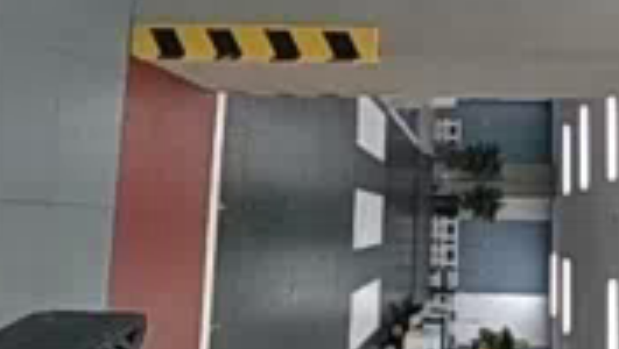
<question>what is distance of the point at 148,165 to the camera
Measure in m. Digits only.</question>
<answer>2.78</answer>
<question>Who's farther from the camera here, the point at 176,29 or the point at 159,144?</question>
<answer>point at 159,144</answer>
<question>At what distance from the camera does the point at 295,207 appear (m)? Digits only.</question>
<answer>4.86</answer>
<question>How far back from the lens is the point at 19,235 (m)? Digits only.</question>
<answer>2.01</answer>
<question>20 metres — is the point at 396,134 closer than that to the camera?</question>
<answer>yes</answer>
<question>Work out how far the point at 127,165 is from the camera's viewpoint. Measure in m. Digits only.</question>
<answer>2.63</answer>
